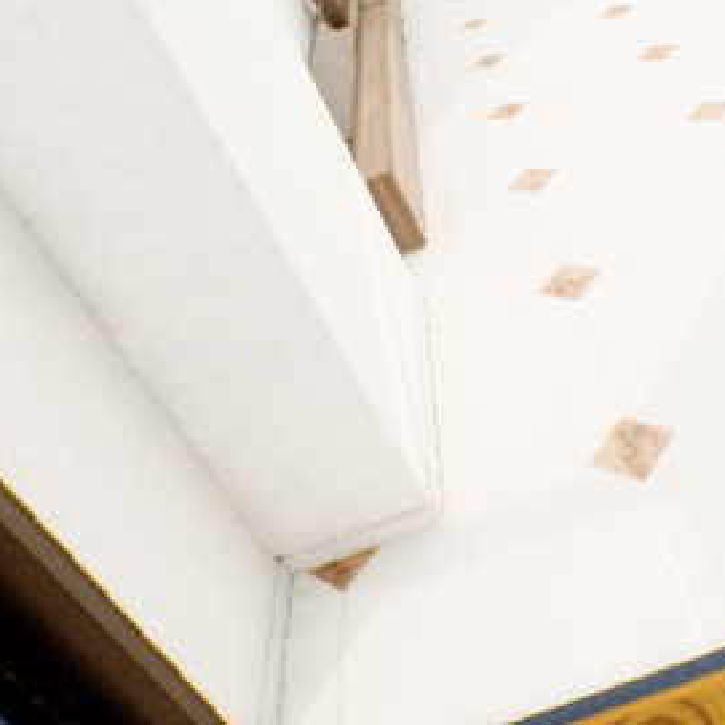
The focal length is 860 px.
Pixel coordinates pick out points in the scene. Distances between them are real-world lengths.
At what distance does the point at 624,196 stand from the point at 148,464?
1.84m

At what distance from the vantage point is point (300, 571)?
2.27m

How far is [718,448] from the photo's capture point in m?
1.94

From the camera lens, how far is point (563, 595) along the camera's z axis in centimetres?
187

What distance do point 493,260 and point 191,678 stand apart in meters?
1.66

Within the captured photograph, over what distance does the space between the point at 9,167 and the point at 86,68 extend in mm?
247

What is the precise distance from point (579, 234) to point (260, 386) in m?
1.38

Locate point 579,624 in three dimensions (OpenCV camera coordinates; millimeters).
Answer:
(451, 519, 1804)

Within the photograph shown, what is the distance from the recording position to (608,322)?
2.42 metres

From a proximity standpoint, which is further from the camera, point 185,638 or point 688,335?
point 688,335

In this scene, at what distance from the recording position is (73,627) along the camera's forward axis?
1536 millimetres

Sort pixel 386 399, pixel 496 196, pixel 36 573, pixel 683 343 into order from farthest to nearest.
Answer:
pixel 496 196 > pixel 683 343 > pixel 386 399 > pixel 36 573

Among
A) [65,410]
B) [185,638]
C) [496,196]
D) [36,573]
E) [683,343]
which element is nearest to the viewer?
[36,573]

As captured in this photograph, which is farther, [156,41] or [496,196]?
[496,196]

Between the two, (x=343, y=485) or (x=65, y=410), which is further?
(x=343, y=485)

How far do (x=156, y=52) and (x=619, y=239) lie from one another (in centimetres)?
171

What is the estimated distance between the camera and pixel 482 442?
2.31 meters

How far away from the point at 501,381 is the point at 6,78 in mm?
1468

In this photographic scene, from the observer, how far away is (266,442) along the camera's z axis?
6.67 feet

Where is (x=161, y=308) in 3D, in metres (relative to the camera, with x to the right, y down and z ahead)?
(-0.39, -0.12, 1.82)

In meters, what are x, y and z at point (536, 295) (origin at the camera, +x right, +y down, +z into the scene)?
(0.56, -0.22, 2.67)

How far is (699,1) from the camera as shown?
388 centimetres

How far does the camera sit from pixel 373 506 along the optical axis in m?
2.16
